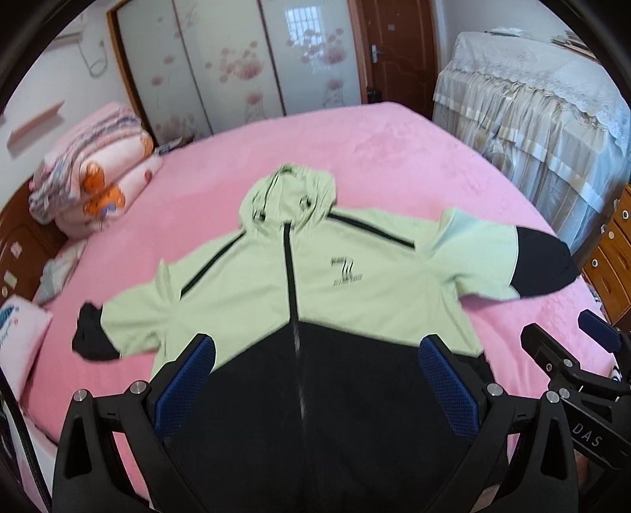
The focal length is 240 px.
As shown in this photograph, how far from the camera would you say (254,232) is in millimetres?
520

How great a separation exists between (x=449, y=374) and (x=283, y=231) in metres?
0.473

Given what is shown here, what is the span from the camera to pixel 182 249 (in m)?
0.559

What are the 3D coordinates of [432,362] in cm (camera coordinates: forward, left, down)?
(9.1, -5.1, 4.1)

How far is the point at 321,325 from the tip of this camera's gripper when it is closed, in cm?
23.6

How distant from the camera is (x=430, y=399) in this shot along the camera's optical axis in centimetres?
25.6

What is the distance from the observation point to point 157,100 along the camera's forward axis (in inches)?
58.04

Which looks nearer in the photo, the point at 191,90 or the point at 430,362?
the point at 430,362

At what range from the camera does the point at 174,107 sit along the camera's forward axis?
5.175 ft

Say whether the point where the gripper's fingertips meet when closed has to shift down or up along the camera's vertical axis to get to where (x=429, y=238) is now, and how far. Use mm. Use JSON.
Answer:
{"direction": "up", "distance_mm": 93}

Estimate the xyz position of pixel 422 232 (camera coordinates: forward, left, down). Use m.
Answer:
(0.453, -0.218, -0.072)

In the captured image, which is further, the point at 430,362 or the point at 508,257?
the point at 508,257

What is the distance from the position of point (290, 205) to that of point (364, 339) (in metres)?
0.377

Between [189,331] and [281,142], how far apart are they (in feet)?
2.883

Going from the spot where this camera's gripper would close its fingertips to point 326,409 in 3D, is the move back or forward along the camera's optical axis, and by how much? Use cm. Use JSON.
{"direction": "forward", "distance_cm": 14.4}

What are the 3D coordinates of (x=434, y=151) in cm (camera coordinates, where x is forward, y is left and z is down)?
(68.8, -40.9, -39.8)

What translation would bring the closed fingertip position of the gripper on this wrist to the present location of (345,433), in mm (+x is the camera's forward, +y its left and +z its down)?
(119, -39, 170)

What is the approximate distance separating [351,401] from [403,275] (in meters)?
0.225

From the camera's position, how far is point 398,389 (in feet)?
0.901

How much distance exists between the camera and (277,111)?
1.780 meters

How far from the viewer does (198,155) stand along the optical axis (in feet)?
3.694

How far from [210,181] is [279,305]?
26.66 inches

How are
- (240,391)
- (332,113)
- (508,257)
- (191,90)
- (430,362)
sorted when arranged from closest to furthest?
(430,362) → (240,391) → (508,257) → (332,113) → (191,90)

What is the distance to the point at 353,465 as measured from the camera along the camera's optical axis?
0.219 m

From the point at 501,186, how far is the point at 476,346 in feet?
1.703

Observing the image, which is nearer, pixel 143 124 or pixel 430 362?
pixel 430 362

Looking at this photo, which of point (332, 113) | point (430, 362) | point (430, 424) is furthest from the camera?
point (332, 113)
